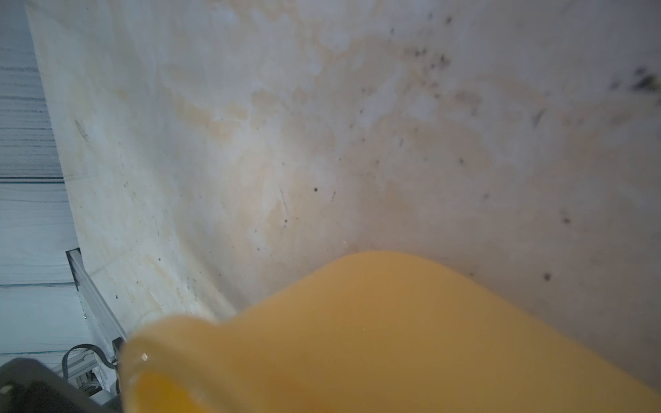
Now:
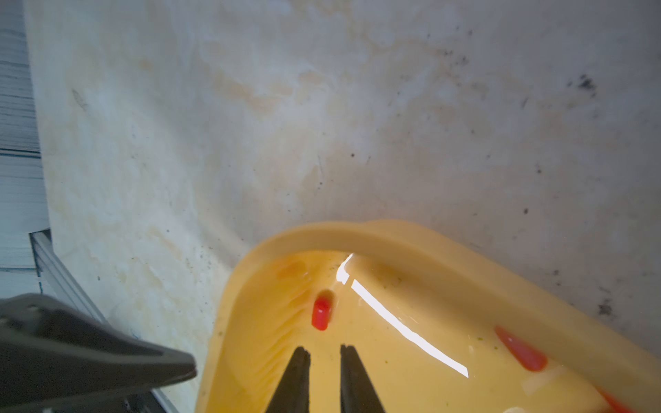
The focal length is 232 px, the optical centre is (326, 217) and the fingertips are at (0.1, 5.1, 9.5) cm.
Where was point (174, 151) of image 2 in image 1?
[154, 181]
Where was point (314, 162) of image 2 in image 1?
[276, 196]
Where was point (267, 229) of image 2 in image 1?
[241, 267]
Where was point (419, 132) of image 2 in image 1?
[390, 161]
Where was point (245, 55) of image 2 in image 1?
[199, 77]
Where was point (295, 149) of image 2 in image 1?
[256, 180]
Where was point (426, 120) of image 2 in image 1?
[397, 146]
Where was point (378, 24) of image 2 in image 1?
[330, 24]
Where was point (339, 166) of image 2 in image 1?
[302, 202]
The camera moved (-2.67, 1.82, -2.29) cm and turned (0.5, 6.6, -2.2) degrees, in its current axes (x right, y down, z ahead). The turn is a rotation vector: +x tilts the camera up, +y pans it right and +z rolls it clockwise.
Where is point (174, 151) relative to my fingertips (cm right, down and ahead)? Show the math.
Match in image 1: (154, 181)
Lens distortion: small
With the camera's turn undone = (154, 181) rotated by (-0.5, -6.6, 2.2) degrees = (111, 172)
Shift in x = 111 - 174 = -63 px
Pixels from centre = 111 - 326 = -215 px
Depth = (focal length · move right - pixels from centre · move ahead) / shift = (232 · (-2.67) - (-215) · (-2.29)) / (-63) = (-619.44 - 492.35) / (-63) = -1111.79 / (-63) = 17.6 cm
Right of the camera ≈ -11.5 cm
Down from the camera ≈ -4.6 cm
From the fingertips = (right, down, depth) - fingertips = (-11.5, -4.6, 17.6) - (0.1, 5.1, 9.5) = (-11.6, -9.7, 8.1) cm
Between the fingers? no
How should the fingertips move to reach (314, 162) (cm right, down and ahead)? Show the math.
Match in image 1: (276, 196)
Lens distortion: small
With the camera's turn undone = (276, 196) rotated by (-0.5, -6.6, 2.2) degrees = (248, 195)
Shift in x = 248 - 314 = -66 px
Pixels from centre = 248 - 326 = -78 px
Depth = (focal length · move right - pixels from centre · move ahead) / shift = (232 · (-2.67) - (-78) · (-2.29)) / (-66) = (-619.44 - 178.62) / (-66) = -798.06 / (-66) = 12.1 cm
Right of the camera ≈ -0.6 cm
Down from the camera ≈ -2.7 cm
From the fingertips = (right, down, depth) - fingertips = (-0.6, -2.7, 12.1) - (0.1, 5.1, 9.5) = (-0.7, -7.8, 2.6) cm
Between the fingers? no
